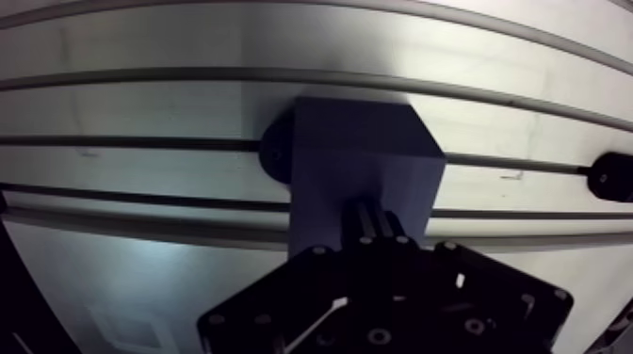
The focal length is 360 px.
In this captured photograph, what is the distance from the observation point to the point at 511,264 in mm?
287

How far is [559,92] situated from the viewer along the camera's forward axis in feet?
0.690

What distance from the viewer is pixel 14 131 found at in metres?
0.229

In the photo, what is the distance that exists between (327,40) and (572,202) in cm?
26.4

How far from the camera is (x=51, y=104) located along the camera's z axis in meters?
0.219

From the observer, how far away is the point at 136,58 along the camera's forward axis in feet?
0.669

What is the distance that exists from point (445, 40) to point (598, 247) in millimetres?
290

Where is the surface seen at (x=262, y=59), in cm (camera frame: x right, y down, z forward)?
(-2.4, -7.2, 20.7)

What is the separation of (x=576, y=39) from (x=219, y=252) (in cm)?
31.9

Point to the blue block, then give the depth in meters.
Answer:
(363, 151), 0.166 meters

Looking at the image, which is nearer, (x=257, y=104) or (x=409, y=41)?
(x=409, y=41)

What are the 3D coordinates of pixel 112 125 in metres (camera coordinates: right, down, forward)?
(-0.135, -0.039, 0.229)

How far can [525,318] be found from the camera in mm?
96

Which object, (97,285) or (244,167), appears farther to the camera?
(97,285)

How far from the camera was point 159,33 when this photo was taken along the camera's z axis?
0.196 meters

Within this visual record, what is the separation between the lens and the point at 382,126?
189 mm

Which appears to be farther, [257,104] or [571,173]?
[571,173]

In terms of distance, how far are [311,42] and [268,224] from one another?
14.2 centimetres
